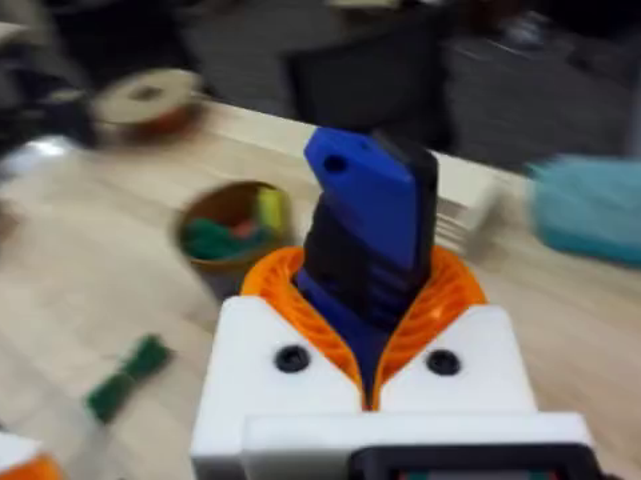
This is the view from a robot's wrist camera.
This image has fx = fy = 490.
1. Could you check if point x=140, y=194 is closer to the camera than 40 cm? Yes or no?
No
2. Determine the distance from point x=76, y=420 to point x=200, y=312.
Close to 169 mm.
